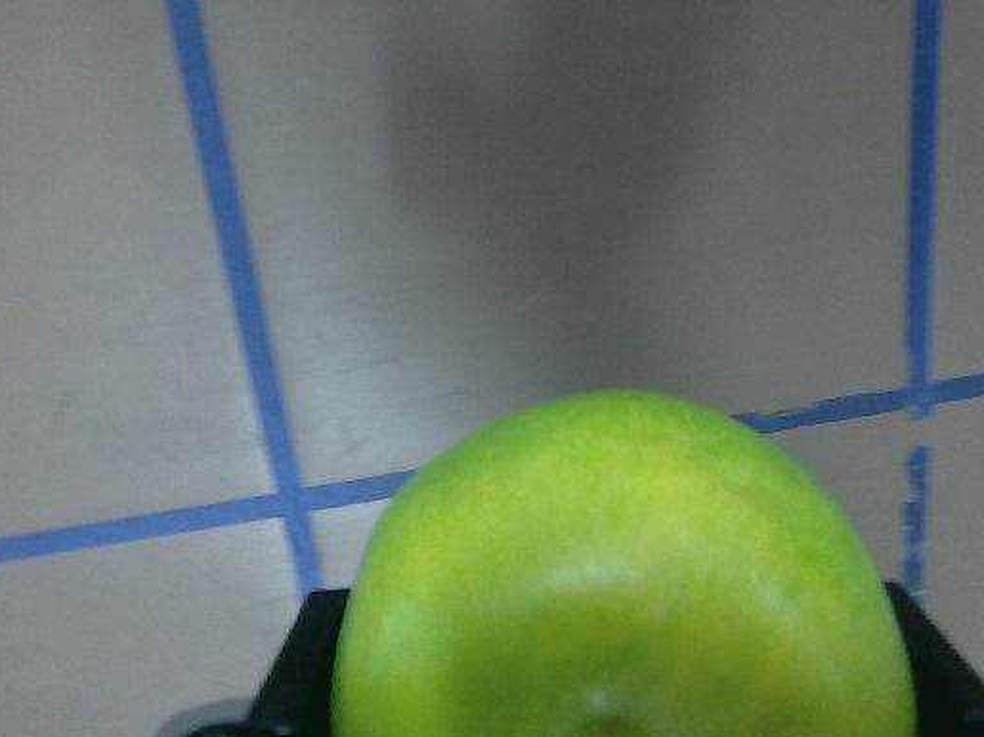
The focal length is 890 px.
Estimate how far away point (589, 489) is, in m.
0.144
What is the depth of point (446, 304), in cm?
31.6
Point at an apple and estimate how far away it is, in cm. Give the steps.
Location: (616, 571)
Edges: (360, 569), (874, 569)
Size in the image = 874 − 360 = 514 px
Real size ≈ 8.2 cm
Depth = focal length × real size ÷ size in the image = 890 × 8.2 ÷ 514 = 14.2 cm
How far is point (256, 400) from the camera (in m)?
0.318
